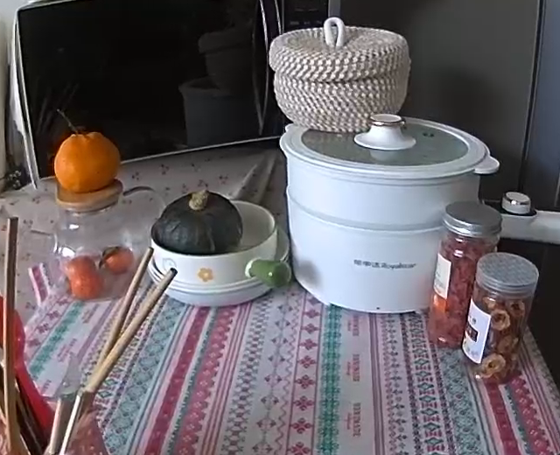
In camera coordinates, the spot at x=509, y=392 has a depth of 46 cm.
The spot at x=356, y=430 is at a depth of 43 cm.
Straight-line distance, the spot at x=529, y=176 to the spot at x=233, y=185: 44 cm.
The range from the camera to the spot at x=68, y=413 is 28 cm.
